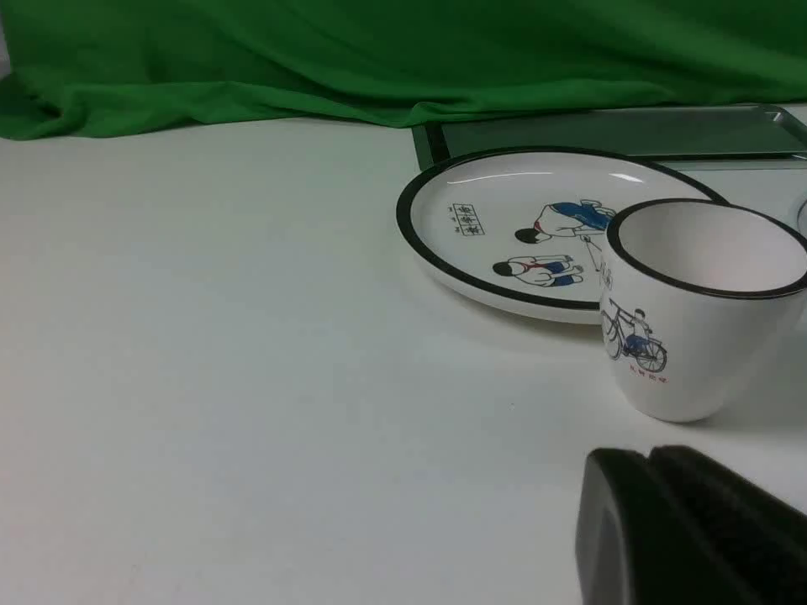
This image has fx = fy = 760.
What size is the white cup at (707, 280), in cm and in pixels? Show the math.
Actual span ≈ 9.3 cm
Endpoints: (687, 422), (719, 203)
Span in pixels = √((719 - 687)² + (422 - 203)²) = 221 px
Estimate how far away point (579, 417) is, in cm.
33.2
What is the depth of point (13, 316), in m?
0.401
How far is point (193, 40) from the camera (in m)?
0.598
